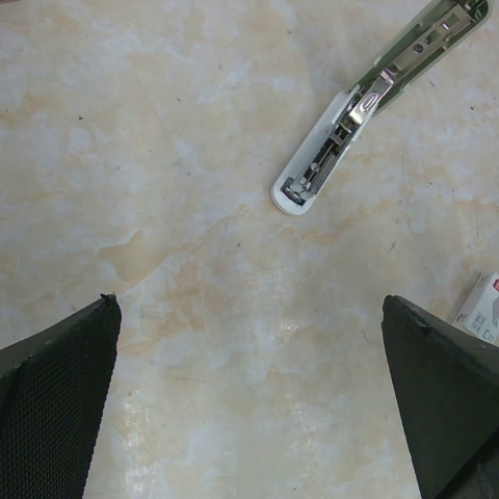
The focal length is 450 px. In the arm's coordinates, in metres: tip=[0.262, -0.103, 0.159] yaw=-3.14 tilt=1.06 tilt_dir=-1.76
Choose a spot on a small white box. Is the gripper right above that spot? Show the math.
Small white box: at (493, 296)
Spot straight below the gripper: (179, 315)
Error right in the picture ≈ 0.240 m
Error up in the picture ≈ 0.016 m
Picture right, in the arm's axes = (cos(yaw), sin(yaw)) = (cos(-3.14), sin(-3.14)) = (-1.000, -0.002)
Picture up, in the arm's axes = (-sin(yaw), cos(yaw)) = (0.002, -1.000)
Move = error right · picture right + error up · picture up = 0.240 · (-1.000, -0.002) + 0.016 · (0.002, -1.000) = (-0.240, -0.016) m
Goal = tip + move = (0.262, -0.103) + (-0.240, -0.016) = (0.022, -0.119) m
Distance to move = √((-0.240)² + (-0.016)²) = 0.241 m
Lined up (within 0.02 m)? 0.241 ≥ 0.02, so no
